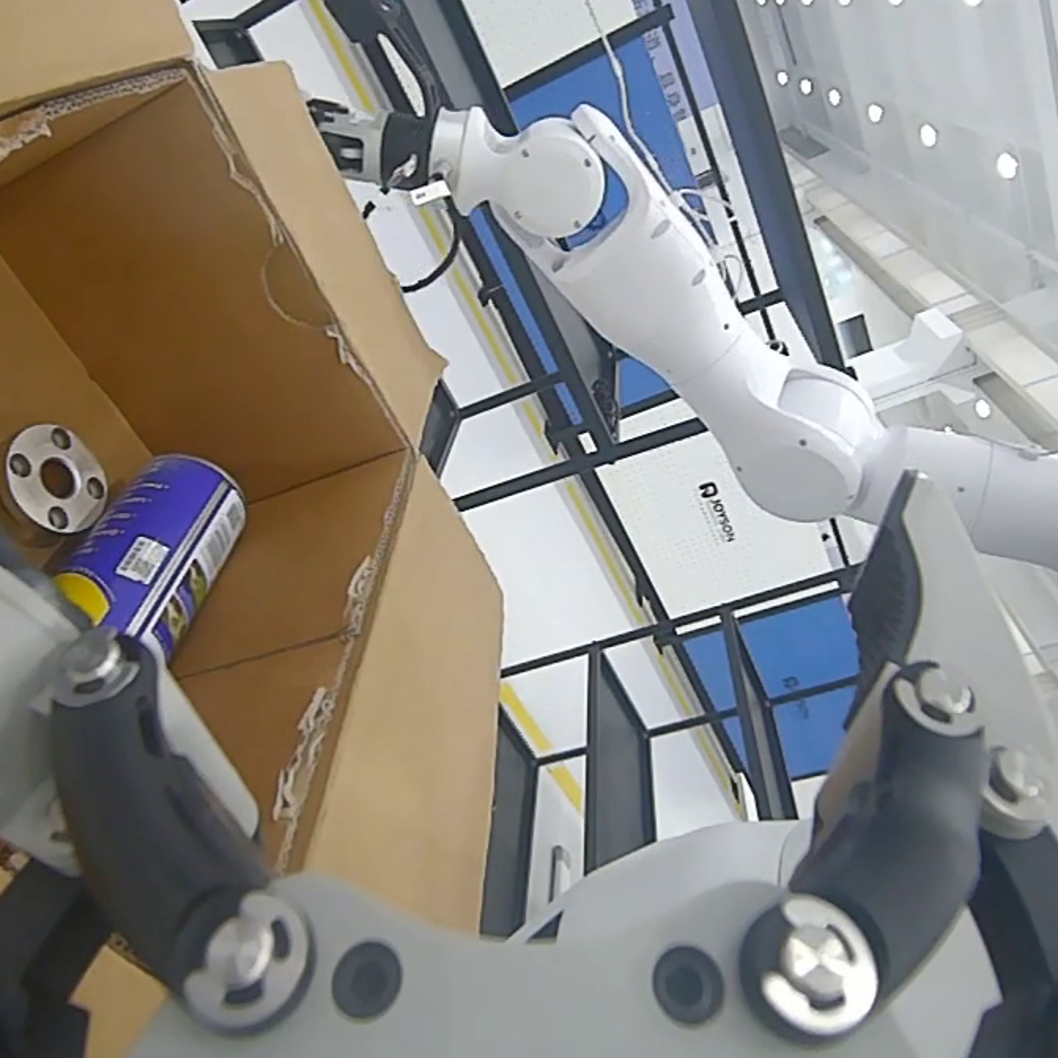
open gripper how much for the round metal flange located at (22, 490), in cm?
=> 5.3 centimeters
In three-dimensional space, how far apart are the round metal flange located at (22, 490) and the spray can located at (155, 548), in cm?
=> 6.3 centimeters
